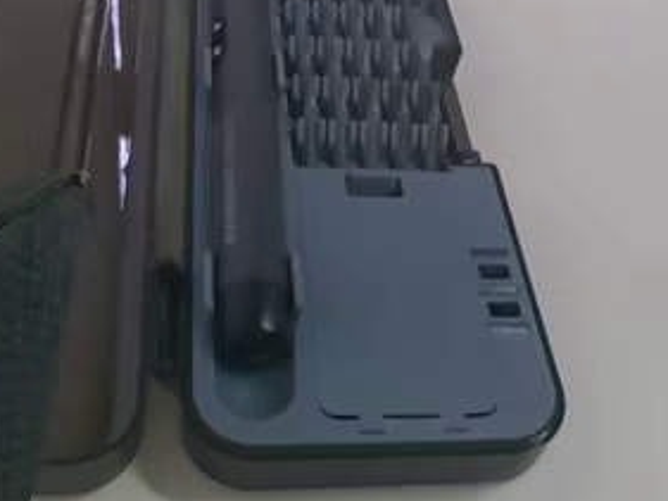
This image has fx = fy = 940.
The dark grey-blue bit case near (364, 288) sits 0.208 m from the camera.
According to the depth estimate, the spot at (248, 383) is 0.191 m from the camera.
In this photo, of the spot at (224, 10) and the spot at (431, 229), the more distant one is the spot at (224, 10).
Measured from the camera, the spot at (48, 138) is 0.234 m away.
